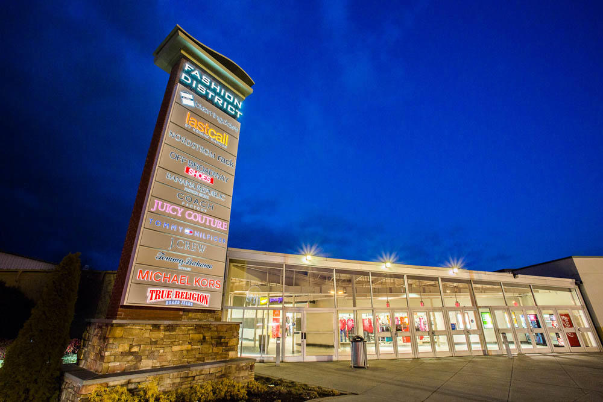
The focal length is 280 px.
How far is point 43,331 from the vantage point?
6094 millimetres

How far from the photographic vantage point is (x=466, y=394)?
7.13 m

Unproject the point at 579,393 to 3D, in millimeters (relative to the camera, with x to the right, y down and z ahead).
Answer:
(7220, 5006, 7250)

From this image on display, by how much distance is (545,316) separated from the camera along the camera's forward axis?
17703 millimetres

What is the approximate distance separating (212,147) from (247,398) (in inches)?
300

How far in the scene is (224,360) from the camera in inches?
315

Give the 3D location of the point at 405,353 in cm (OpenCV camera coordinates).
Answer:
(529, 776, 1422)

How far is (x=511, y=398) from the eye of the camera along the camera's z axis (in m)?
6.87

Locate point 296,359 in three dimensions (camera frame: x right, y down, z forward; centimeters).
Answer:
(-23, 719, 1267)

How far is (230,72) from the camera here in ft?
37.7

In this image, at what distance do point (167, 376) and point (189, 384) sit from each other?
62 centimetres

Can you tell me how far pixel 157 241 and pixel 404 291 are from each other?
53.1 ft

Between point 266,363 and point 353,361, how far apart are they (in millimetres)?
3743

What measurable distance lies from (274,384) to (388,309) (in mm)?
8444

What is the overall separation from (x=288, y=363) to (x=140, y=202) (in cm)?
907

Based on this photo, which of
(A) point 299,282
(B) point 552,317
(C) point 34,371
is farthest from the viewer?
(B) point 552,317

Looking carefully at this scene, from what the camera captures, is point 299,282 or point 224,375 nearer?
point 224,375

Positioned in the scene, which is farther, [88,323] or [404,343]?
[404,343]

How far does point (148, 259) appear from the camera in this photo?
739 centimetres

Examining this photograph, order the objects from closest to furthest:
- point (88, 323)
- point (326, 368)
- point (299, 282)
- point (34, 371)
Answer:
point (34, 371) < point (88, 323) < point (326, 368) < point (299, 282)

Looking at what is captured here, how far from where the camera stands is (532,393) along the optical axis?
7.30m

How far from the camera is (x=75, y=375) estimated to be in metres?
5.86

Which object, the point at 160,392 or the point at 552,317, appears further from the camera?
the point at 552,317
